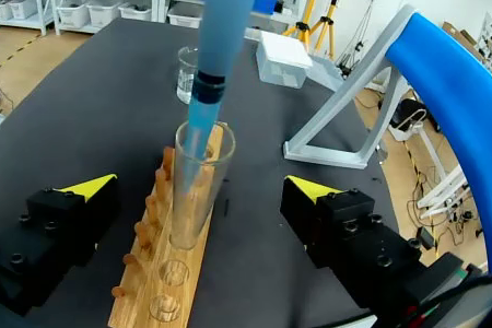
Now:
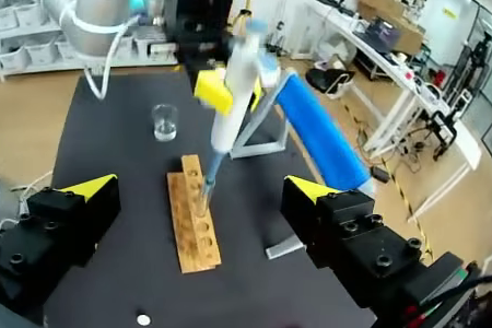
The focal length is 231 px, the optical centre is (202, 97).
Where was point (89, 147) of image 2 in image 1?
[80, 83]
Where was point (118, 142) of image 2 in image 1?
[119, 88]
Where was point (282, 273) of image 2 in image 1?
out of view
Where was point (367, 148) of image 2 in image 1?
[421, 204]
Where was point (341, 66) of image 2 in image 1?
[415, 103]
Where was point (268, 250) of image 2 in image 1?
out of view
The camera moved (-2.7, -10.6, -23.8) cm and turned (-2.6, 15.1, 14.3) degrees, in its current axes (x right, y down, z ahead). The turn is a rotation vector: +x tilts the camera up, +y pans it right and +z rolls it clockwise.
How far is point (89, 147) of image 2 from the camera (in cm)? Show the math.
Match in image 1: (80, 83)
Lens distortion: too large to triangulate
Depth ≈ 56.6 cm
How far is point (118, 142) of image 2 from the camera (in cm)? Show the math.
Match in image 1: (119, 88)
Lens distortion: too large to triangulate
Depth ≈ 59.4 cm
